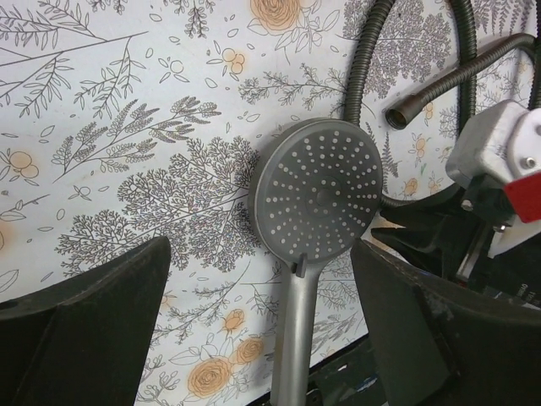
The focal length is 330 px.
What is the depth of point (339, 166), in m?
0.253
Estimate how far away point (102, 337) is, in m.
0.090
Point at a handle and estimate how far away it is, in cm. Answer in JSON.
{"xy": [299, 283], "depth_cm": 27.3}
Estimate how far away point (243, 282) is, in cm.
27.8
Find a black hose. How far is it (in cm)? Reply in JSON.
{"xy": [399, 116], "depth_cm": 29.1}
